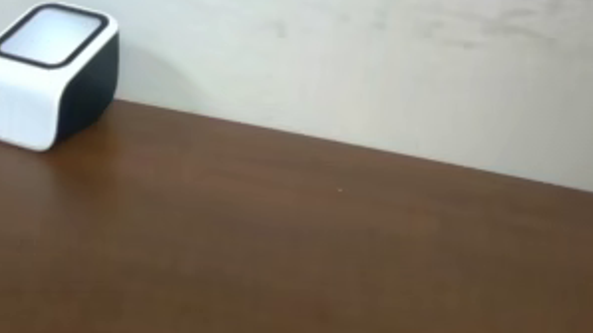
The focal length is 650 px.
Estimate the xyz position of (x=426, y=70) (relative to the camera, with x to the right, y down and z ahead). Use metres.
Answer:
(0.118, -0.086, 0.602)

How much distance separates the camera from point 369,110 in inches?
24.58

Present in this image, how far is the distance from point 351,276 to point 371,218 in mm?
86

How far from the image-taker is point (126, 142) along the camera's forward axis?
1.848ft

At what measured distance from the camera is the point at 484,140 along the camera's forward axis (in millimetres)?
624

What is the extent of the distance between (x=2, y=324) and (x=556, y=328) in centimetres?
34.1

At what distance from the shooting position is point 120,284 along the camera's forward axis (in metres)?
0.39

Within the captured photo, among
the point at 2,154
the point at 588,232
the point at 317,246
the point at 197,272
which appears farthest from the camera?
the point at 588,232

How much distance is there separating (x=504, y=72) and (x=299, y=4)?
194 mm

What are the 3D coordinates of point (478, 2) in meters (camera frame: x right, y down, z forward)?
(0.156, -0.140, 0.573)

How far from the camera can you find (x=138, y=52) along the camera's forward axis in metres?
0.63

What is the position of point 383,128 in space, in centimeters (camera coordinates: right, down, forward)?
(8.2, -3.5, 63.0)

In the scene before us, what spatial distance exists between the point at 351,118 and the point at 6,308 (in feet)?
1.22

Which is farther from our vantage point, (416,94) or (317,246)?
(416,94)

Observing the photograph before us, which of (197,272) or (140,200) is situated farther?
(140,200)

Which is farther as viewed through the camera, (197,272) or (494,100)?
(494,100)

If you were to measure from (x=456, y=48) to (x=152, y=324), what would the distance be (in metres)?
0.38

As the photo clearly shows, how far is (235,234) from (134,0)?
27.2 centimetres

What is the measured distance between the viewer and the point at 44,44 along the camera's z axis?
53.4 cm

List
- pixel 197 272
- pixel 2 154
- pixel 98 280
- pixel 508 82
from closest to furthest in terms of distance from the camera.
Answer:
pixel 98 280 < pixel 197 272 < pixel 2 154 < pixel 508 82

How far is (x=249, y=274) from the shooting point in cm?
42.0

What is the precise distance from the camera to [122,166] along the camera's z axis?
20.50 inches

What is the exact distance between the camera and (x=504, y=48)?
23.08 inches
